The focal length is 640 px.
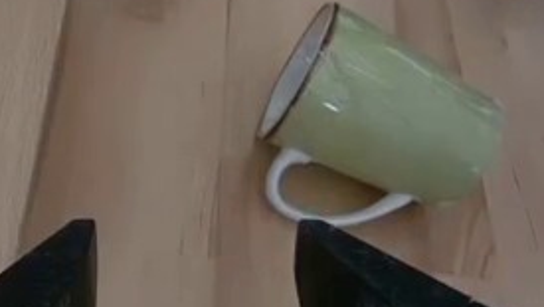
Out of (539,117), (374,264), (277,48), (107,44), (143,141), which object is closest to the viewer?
(374,264)

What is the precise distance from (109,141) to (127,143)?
12 mm

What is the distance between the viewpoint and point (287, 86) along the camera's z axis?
436 mm

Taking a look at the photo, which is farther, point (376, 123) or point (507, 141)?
point (507, 141)

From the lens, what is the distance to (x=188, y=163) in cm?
41.2

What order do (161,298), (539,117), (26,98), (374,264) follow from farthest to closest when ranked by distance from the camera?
(539,117)
(161,298)
(26,98)
(374,264)

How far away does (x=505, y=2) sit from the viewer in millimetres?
585

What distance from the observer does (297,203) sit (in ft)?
1.368

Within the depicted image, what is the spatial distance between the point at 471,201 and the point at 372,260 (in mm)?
392

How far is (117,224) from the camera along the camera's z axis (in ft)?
1.231

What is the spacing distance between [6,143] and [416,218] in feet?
0.967

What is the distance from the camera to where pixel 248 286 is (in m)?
0.383

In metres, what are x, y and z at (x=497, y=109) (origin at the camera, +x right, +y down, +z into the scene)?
(0.129, -0.026, 0.406)

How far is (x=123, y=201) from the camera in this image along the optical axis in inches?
15.15

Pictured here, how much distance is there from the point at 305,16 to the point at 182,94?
12.9cm

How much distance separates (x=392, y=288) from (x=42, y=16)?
217 millimetres

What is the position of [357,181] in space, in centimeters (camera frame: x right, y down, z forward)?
(5.3, 1.8, 43.8)

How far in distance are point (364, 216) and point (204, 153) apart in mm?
107

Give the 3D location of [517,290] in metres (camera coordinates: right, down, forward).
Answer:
(0.151, 0.086, 0.439)

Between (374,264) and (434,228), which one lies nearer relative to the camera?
(374,264)

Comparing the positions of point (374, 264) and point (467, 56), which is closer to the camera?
point (374, 264)

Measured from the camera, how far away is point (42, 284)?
0.076m

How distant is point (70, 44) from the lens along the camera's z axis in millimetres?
430
